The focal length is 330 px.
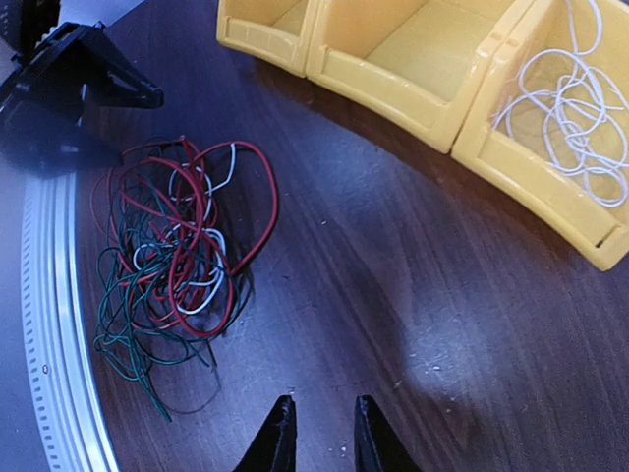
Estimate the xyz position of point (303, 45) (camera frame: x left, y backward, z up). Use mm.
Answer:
(12, -214, 135)

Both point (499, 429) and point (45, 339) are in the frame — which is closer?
point (499, 429)

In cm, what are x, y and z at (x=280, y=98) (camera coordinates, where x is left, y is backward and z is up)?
(3.2, -26.4, 11.3)

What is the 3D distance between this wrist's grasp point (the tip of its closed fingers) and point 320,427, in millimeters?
112

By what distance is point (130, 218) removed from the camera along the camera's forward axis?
0.880 ft

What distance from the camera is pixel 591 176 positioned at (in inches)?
6.99

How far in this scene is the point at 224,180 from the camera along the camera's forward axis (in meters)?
0.253

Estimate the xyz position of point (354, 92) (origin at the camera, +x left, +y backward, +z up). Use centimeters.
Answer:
(-2.3, -20.9, 9.4)

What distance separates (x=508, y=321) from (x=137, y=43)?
53.4 cm

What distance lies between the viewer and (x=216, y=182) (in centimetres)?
25.5

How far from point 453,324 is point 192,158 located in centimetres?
23.3

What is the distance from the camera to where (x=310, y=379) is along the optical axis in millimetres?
194

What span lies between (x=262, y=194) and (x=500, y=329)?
18.5 cm

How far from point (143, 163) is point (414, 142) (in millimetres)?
237

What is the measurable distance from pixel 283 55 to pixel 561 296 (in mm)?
260

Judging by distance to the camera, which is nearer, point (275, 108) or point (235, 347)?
point (235, 347)

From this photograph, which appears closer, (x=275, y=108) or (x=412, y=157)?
(x=412, y=157)

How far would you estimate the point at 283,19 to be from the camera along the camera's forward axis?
29.5 centimetres

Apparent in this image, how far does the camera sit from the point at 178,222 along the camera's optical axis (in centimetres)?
22.5

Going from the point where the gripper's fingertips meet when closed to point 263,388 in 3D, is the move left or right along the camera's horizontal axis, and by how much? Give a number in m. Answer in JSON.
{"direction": "left", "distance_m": 0.038}

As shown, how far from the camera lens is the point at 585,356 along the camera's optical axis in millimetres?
153

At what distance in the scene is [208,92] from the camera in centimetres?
29.1

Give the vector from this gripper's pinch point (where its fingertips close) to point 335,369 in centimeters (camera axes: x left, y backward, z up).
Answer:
(-0.8, -10.0, -2.8)

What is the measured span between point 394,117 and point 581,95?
167mm

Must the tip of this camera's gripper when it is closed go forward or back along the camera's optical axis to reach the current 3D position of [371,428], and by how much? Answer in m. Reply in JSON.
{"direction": "back", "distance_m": 0.020}
